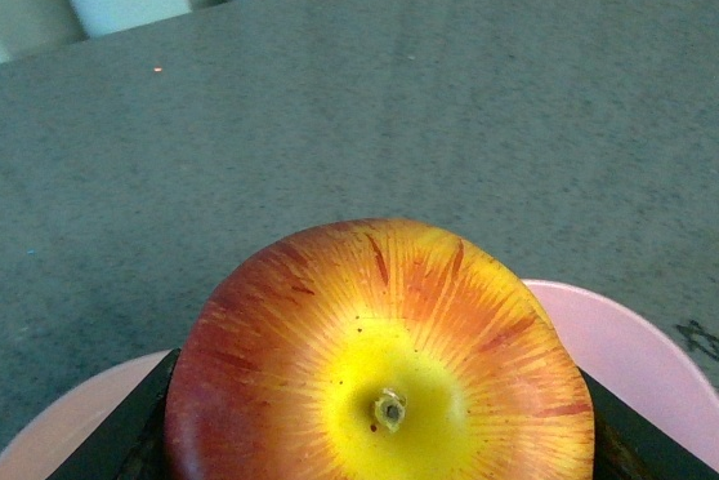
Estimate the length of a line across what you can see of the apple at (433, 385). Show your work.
Real span ≈ 6.1 cm
Edges: (170, 385), (585, 385)
Span in pixels = 585 - 170 = 415 px
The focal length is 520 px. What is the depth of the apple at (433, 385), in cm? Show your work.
Depth = focal length * real span / span in pixels = 520 * 6.1 / 415 = 7.6 cm
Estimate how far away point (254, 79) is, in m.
0.393
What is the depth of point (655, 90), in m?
0.382
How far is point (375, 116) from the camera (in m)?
0.370
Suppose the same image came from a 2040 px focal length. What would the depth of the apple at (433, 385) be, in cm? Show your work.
Depth = focal length * real span / span in pixels = 2040 * 6.1 / 415 = 30.0 cm
